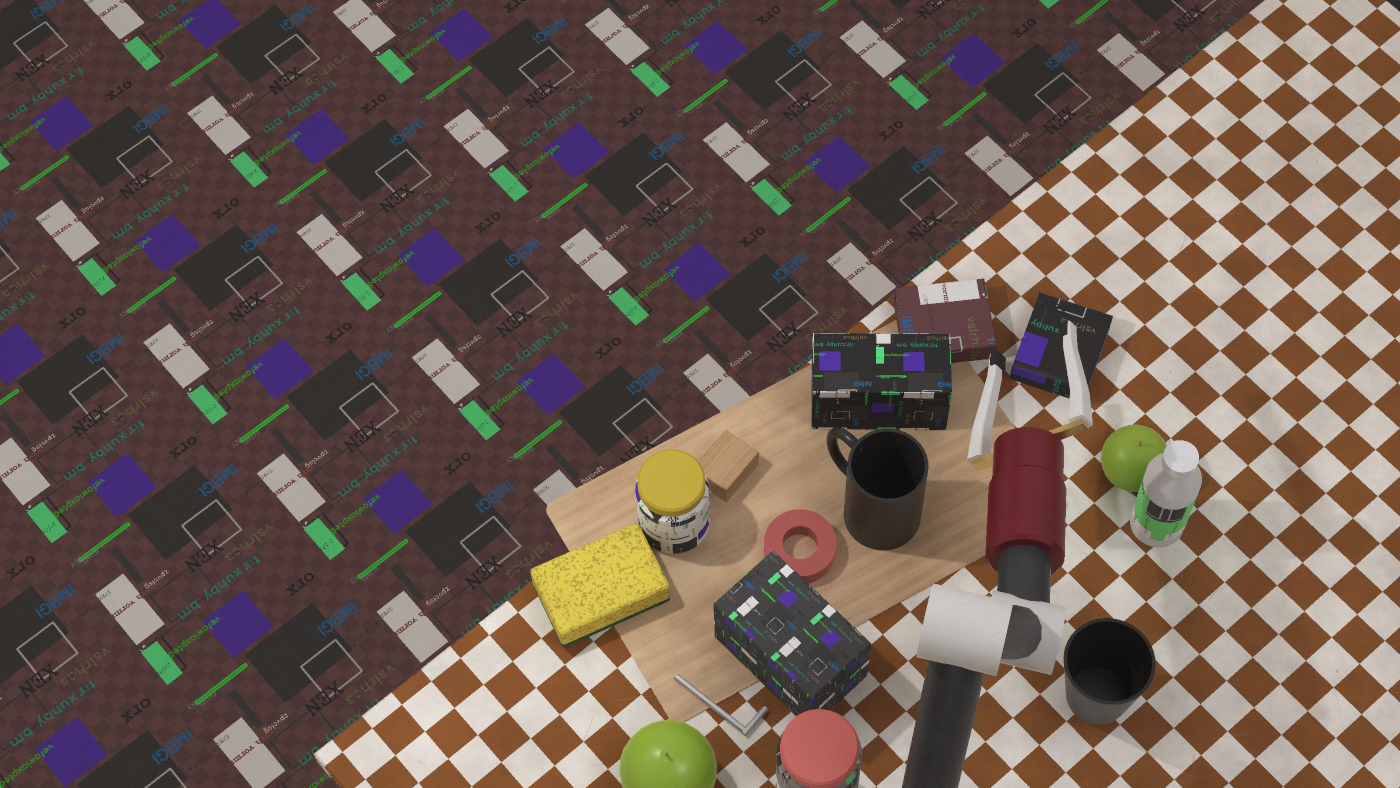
Q: Give me the range from the camera to the jar at [673, 501]. (Unit: m)
A: 2.17 metres
Q: Quick one: the mug at [882, 476] nearer the lens than point [11, 362]? (Y/N)
A: Y
Q: Calculate the distance from the box at [949, 316] to the mug at [882, 476]. (Unit: m)
A: 0.17 metres
Q: Find the distance between point [887, 408] and the jar at [673, 501]. (Unit: m)
A: 0.23 metres
Q: what is distance of the box at [949, 316] to the camera
(Unit: m)
A: 2.32 metres
Q: What depth would a depth sensor at the camera report for point [694, 519], in m?
A: 2.19 metres
Q: Estimate the distance that separates point [11, 362] and point [694, 519]. (Unit: m)
A: 1.46 metres
Q: Who's farther from the camera here, point [647, 607] or point [518, 435]?
A: point [518, 435]
